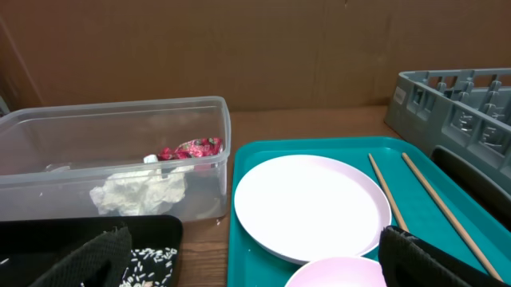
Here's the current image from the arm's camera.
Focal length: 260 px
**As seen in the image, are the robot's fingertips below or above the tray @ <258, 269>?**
above

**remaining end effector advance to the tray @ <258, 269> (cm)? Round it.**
about 11 centimeters

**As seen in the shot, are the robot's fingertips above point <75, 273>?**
yes

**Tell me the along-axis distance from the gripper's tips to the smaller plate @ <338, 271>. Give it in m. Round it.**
about 0.08 meters

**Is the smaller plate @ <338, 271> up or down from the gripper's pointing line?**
down

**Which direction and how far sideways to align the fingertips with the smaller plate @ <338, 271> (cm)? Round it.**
right by 7 centimeters

